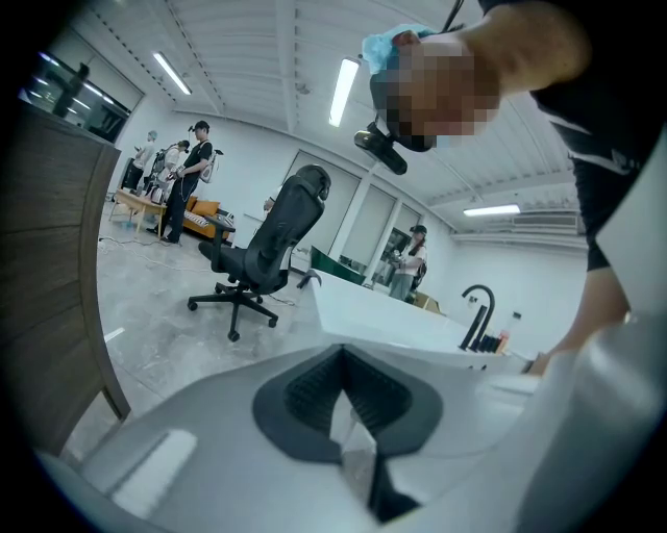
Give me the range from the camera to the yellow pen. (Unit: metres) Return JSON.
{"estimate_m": null}
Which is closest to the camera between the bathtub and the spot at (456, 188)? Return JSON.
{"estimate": null}
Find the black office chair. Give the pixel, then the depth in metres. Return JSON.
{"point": [261, 256], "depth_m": 0.85}
